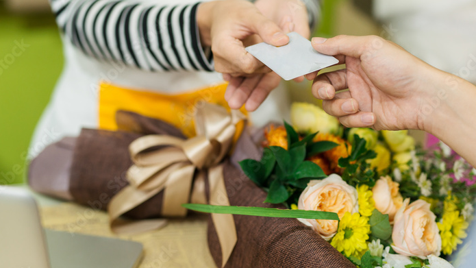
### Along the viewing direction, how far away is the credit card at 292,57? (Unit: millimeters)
Approximately 704 mm.

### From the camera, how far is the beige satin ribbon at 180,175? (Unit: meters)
Approximately 0.763 m.

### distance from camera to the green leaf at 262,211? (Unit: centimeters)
Approximately 67.4 cm.

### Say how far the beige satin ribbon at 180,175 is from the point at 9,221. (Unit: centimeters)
Approximately 23.0 cm.

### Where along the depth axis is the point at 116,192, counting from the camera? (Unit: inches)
Approximately 31.1 in.

